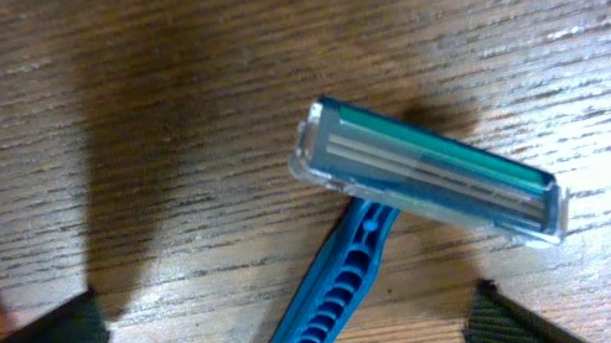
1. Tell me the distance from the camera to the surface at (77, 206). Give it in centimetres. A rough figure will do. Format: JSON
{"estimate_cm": 8}
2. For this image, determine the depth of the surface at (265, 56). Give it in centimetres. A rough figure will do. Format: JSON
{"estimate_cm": 6}
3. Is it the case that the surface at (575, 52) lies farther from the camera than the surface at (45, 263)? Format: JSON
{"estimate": false}
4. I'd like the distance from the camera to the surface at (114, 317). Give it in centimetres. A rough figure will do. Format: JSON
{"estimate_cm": 10}
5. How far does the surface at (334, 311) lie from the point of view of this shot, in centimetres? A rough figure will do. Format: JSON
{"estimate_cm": 8}
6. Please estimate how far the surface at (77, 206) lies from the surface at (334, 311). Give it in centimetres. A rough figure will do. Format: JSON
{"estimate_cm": 6}
